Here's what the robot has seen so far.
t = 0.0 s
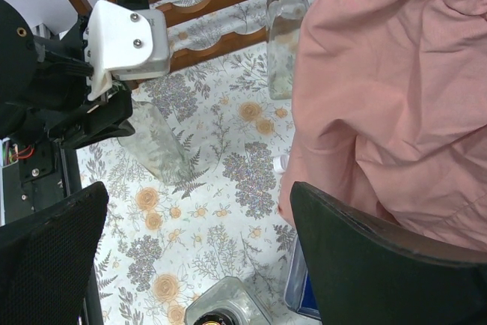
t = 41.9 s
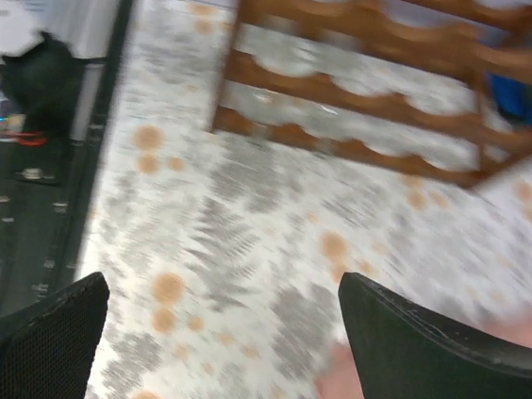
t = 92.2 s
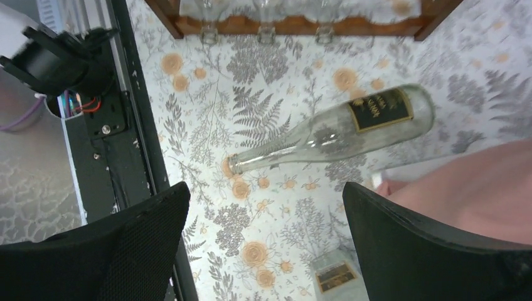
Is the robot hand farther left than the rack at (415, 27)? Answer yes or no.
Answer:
Yes
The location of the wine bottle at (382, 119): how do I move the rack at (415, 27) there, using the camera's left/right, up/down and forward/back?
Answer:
Left 7.8 cm, down 15.4 cm and back 4.9 cm
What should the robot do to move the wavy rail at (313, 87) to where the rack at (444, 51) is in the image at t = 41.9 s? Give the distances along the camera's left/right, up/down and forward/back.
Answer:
Right 11.4 cm, up 0.9 cm and back 7.7 cm
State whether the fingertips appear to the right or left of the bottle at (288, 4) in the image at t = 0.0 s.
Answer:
Left
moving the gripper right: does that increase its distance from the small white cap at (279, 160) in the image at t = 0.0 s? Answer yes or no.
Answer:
No
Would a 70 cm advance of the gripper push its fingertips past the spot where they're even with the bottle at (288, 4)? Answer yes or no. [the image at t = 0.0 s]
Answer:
Yes
